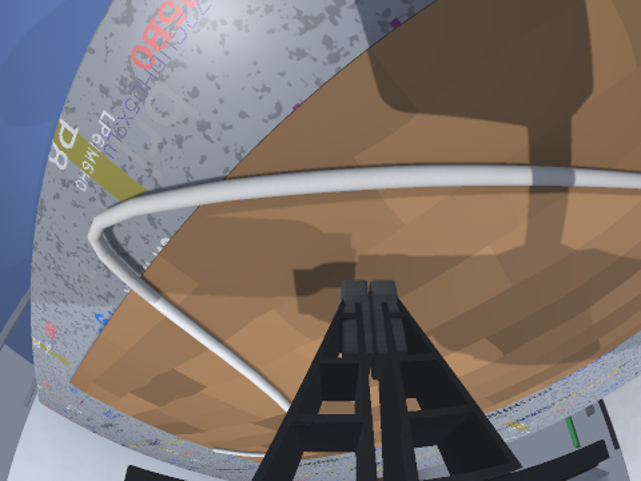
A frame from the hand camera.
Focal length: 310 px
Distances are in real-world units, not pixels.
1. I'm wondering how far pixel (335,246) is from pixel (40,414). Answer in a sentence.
The vector from pixel (40,414) to pixel (335,246) has a length of 70.4 centimetres.
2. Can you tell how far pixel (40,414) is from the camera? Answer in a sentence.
From the viewpoint of this photo, pixel (40,414) is 37.1 centimetres away.
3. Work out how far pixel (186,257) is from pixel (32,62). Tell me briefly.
As the crow flies, pixel (186,257) to pixel (32,62) is 133.3 centimetres.
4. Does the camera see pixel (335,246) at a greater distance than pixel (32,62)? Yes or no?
No
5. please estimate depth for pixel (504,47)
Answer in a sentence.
From the viewpoint of this photo, pixel (504,47) is 5.8 centimetres away.
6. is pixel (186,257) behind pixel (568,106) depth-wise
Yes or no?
Yes
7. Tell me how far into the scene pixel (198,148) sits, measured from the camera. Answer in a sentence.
The distance between the camera and pixel (198,148) comes out to 8.3 centimetres.
